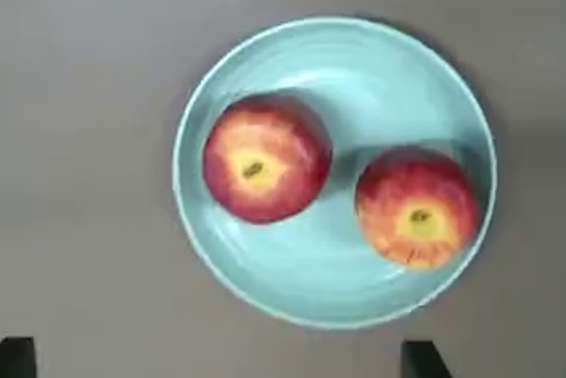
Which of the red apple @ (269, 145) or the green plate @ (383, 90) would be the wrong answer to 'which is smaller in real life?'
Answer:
the green plate
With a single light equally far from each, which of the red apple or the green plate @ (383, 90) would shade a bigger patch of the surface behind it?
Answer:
the green plate
